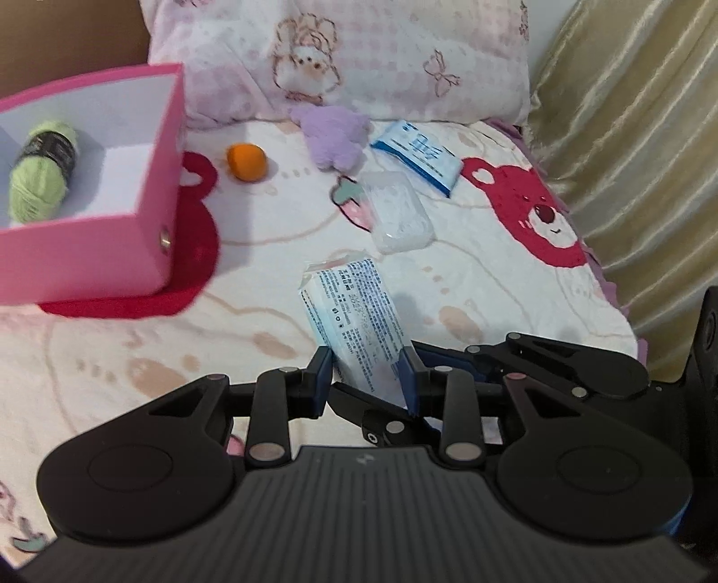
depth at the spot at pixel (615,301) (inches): 17.2
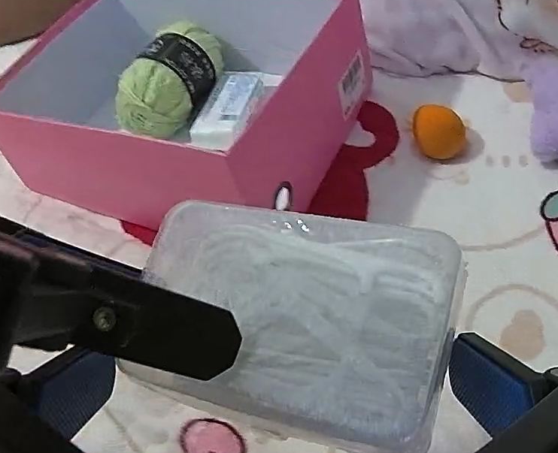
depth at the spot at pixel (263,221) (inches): 6.1
